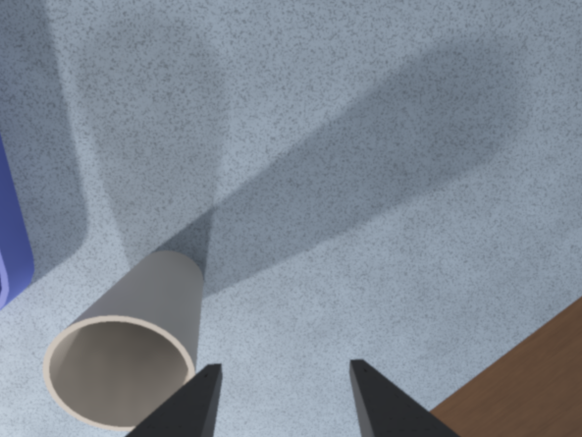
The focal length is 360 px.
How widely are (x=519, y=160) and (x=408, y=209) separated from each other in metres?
0.089

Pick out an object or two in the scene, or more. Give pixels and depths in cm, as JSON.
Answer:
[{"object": "cup", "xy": [129, 355], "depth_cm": 23.7}]

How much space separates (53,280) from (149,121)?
144 mm

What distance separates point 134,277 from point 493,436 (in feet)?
6.211

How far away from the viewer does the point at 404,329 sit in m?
0.311

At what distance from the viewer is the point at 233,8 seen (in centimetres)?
22.2

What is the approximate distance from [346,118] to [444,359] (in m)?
0.236

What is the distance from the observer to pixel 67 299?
279 mm

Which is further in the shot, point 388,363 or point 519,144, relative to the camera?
point 388,363

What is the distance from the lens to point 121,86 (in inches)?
9.16

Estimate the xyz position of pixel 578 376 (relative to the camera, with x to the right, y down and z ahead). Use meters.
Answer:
(1.196, 0.657, 1.468)

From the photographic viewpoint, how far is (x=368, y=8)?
227mm

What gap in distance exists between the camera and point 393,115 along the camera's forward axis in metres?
0.250

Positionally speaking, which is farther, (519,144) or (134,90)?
(519,144)

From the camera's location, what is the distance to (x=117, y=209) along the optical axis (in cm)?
25.9

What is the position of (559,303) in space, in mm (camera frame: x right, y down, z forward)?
(238, 76, 314)

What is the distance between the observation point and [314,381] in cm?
32.4
